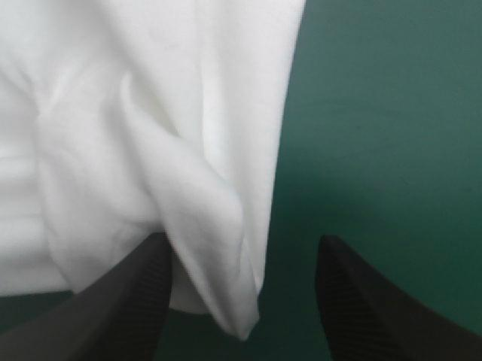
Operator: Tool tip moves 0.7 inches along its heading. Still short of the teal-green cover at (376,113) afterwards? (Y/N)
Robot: Y
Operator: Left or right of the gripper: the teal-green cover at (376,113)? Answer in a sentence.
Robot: In the photo, the teal-green cover at (376,113) is found to the right of the gripper.
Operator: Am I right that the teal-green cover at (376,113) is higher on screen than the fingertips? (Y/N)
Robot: Y.
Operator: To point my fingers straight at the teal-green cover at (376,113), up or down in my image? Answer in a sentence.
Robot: In the gripper's camera frame, the direction toward the teal-green cover at (376,113) is up.
